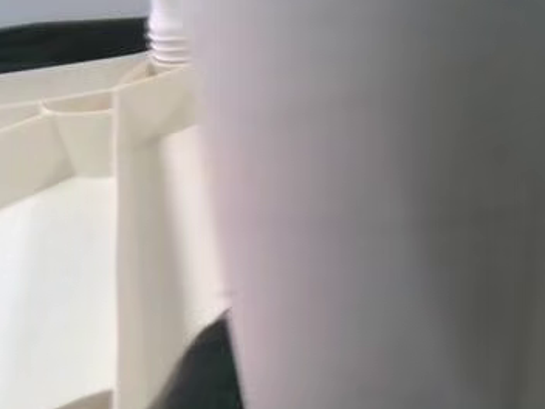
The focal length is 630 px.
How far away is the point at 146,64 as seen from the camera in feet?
1.183

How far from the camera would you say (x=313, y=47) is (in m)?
0.048

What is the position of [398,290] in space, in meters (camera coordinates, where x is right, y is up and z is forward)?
(0.011, -0.007, 0.054)

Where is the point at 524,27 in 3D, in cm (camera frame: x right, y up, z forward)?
(1.8, 1.3, 4.5)

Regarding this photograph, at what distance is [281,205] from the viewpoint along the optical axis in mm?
55

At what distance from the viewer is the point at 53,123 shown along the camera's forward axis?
339 mm

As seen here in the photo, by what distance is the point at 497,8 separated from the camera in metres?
0.044

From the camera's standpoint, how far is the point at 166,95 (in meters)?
0.353

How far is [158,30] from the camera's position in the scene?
354 millimetres

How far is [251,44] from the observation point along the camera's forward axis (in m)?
0.051

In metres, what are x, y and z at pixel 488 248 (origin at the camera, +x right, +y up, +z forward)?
(0.018, -0.004, 0.051)

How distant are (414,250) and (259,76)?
0.019 metres

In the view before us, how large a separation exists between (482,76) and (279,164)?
18 millimetres

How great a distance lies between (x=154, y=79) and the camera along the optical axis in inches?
13.69
